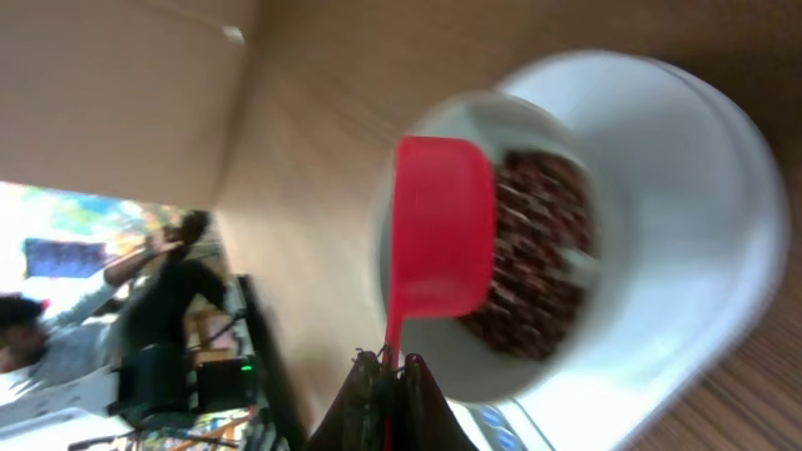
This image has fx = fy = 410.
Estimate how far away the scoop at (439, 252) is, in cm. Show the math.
Real size ≈ 2.5 cm
Edges: (391, 251), (492, 255)
Size in pixels = √((492 - 391)² + (255 - 251)²) = 101 px
Distance = focal length · real size / size in pixels = 410 · 2.5 / 101 = 10.1 cm
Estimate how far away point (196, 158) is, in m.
0.894
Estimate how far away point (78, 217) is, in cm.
221.1
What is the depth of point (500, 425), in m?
0.216
